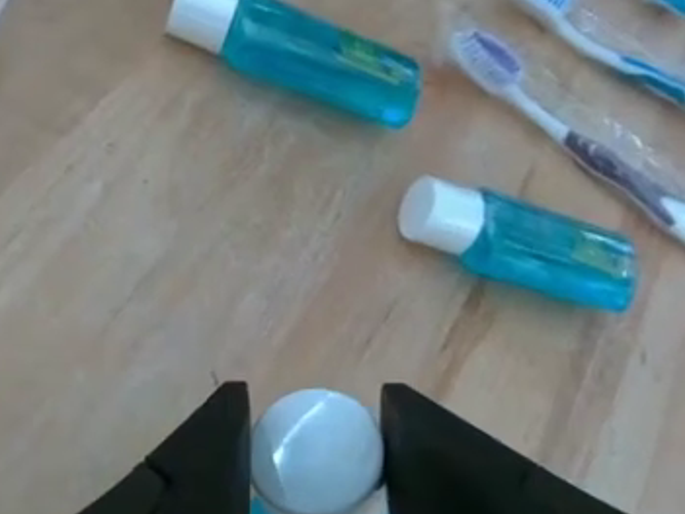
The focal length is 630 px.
depth check: the surface at x=469, y=49 vs the surface at x=235, y=266, which is farther
surface at x=469, y=49

For this image, determine the depth of the surface at x=627, y=255. In inches, please. Just the number.
9.9

The surface at x=129, y=221 is less than 10 in from camera, true?
yes

what depth is the surface at x=399, y=333 at
In inches, please. Just the number.
8.5

How far from the camera would you say the surface at x=551, y=227 is? In inches, please. Just the number.
9.4

what is distance of the surface at x=237, y=40 to the camera
In inches, please. Just the number.
8.2

